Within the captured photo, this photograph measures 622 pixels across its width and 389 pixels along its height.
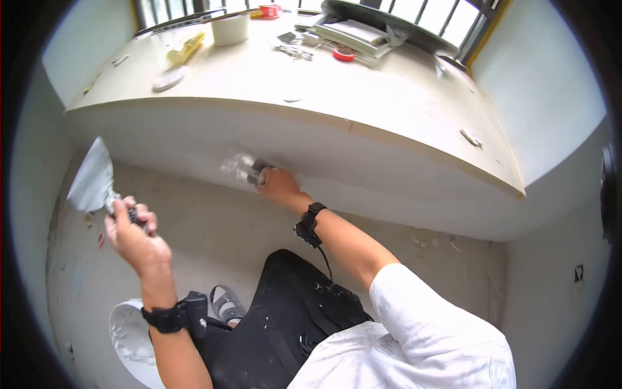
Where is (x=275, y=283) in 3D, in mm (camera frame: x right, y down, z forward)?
(-104, 247, 502)

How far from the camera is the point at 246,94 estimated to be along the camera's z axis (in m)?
0.336

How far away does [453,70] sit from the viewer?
610mm

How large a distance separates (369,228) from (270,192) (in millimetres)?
543

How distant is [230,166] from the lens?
0.496 metres

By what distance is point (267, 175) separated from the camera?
0.471 meters

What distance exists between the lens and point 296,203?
415mm

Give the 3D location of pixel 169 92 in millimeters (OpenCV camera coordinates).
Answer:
(-329, -229, 324)

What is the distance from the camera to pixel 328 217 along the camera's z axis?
15.41 inches

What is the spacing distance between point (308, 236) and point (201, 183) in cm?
63.2

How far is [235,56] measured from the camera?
1.329 ft

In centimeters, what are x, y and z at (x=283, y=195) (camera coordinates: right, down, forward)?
(-6.5, 0.5, 43.4)

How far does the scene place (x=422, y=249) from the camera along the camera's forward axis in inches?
32.11

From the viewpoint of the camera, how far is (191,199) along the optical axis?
0.778m
